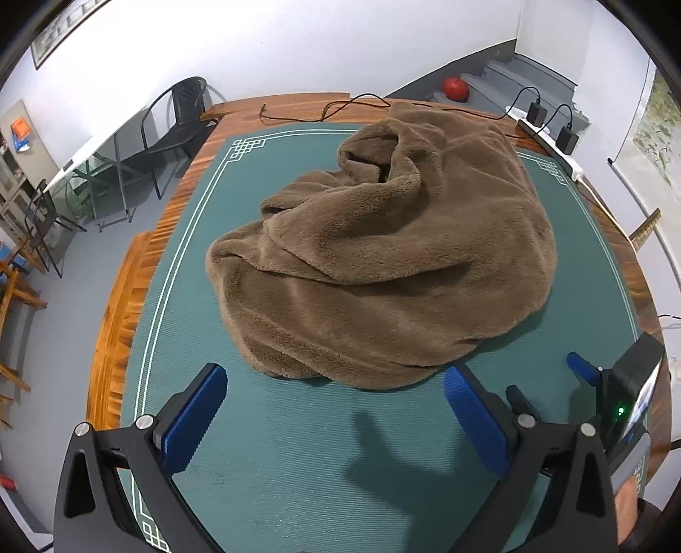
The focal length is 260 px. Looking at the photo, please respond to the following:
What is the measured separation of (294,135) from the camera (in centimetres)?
43.5

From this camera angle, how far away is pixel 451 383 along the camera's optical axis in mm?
101

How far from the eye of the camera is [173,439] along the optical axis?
0.061m

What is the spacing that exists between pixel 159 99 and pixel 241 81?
0.677 m

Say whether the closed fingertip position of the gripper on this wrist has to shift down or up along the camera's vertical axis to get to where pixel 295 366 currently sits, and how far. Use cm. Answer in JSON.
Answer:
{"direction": "down", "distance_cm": 2.7}

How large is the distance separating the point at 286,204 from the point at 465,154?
0.201m

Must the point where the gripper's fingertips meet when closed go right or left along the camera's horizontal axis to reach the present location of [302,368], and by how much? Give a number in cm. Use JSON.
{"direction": "left", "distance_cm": 2.6}

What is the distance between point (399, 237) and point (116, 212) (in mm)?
2402

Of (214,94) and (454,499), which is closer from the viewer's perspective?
(454,499)

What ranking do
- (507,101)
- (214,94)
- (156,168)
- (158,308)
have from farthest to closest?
(156,168)
(214,94)
(507,101)
(158,308)

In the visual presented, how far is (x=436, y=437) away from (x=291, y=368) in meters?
0.142

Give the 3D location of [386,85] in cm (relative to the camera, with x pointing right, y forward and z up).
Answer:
(37.9, 147.2, 150.9)

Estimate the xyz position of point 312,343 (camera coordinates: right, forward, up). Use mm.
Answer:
(-18, 206, -43)

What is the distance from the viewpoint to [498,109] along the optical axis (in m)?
1.110

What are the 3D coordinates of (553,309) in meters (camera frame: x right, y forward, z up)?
(0.273, 0.242, -0.025)

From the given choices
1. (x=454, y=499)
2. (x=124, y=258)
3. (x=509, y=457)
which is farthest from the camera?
(x=124, y=258)

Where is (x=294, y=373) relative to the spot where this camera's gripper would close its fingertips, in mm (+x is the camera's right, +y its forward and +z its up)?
(-33, 73, -33)

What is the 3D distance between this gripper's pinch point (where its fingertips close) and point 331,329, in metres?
0.078

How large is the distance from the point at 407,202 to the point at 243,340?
18.1 cm

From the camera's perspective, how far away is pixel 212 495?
0.169 meters

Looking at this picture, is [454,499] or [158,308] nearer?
[454,499]

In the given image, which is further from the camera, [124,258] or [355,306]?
[124,258]

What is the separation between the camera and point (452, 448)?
0.186 m

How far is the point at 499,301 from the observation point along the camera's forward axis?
0.196m

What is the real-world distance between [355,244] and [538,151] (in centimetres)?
62.7

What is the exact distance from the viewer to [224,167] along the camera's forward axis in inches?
15.93

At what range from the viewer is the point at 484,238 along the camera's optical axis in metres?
0.183
